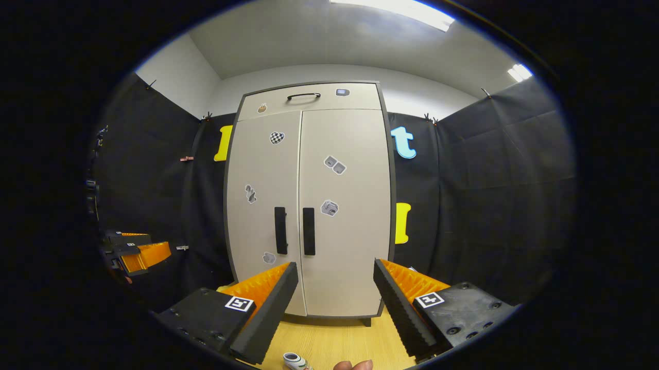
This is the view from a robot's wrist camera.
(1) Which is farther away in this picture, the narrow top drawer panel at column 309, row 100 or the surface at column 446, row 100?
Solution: The surface at column 446, row 100
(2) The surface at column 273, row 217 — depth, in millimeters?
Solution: 428 millimeters
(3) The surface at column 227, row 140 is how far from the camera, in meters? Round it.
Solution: 0.98 meters
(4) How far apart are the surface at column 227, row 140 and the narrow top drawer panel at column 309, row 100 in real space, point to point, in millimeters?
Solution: 830 millimeters
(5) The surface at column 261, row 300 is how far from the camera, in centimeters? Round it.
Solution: 7 centimeters
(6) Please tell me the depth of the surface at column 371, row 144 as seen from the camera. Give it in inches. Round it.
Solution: 18 inches
